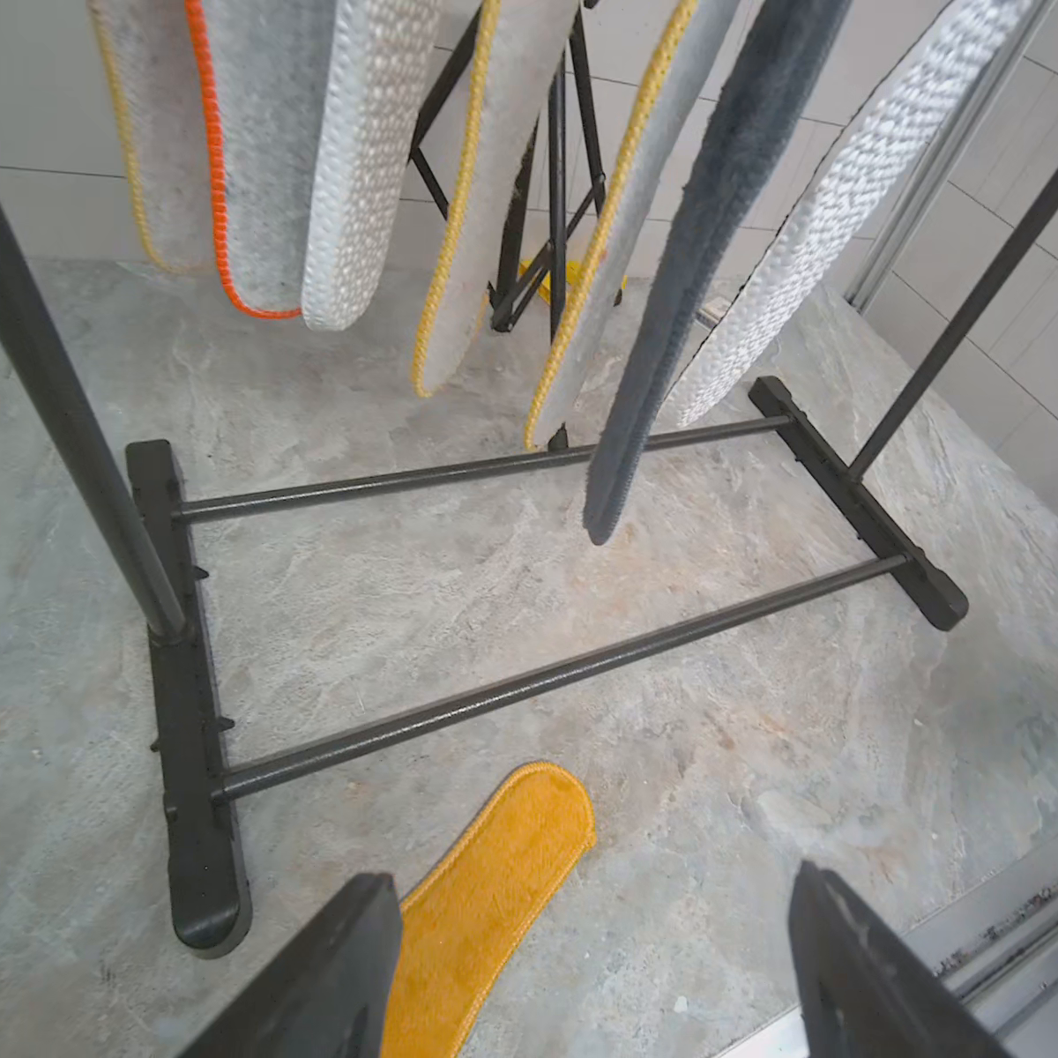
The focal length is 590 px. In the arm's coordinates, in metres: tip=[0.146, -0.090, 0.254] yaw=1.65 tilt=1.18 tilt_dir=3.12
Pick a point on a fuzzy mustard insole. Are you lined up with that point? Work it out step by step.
Fuzzy mustard insole: at (472, 909)
Spot straight below the gripper: (465, 1019)
Offset right in the picture ≈ -0.004 m
Offset up in the picture ≈ 0.042 m
Picture right, in the arm's axes = (cos(yaw), sin(yaw)) = (cos(1.65), sin(1.65)) = (-0.079, 0.997)
Picture up, in the arm's axes = (-sin(yaw), cos(yaw)) = (-0.997, -0.079)
Move = offset right * picture right + offset up * picture up = -0.004 * (-0.079, 0.997) + 0.042 * (-0.997, -0.079) = (-0.042, -0.007) m
Goal = tip + move = (0.146, -0.090) + (-0.042, -0.007) = (0.104, -0.097) m
Distance to move = sqrt((-0.042)^2 + (-0.007)^2) = 0.043 m
Lined up (within 0.02 m)? 0.043 >= 0.02, so no
